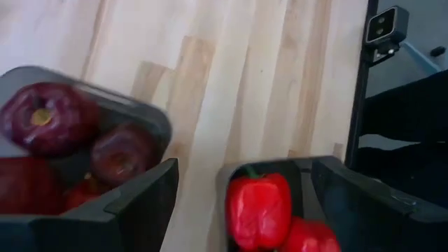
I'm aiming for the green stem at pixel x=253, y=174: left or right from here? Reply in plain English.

My answer: right.

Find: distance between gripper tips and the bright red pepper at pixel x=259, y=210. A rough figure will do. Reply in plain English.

Close to 140 mm.

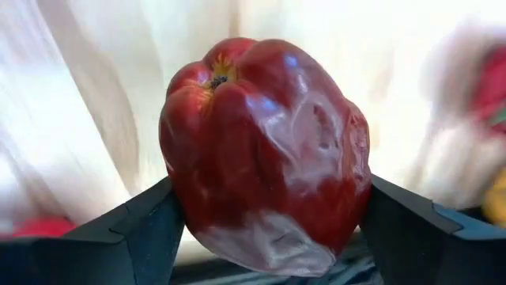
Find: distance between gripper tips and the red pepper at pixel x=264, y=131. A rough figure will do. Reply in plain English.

Close to 51 mm.

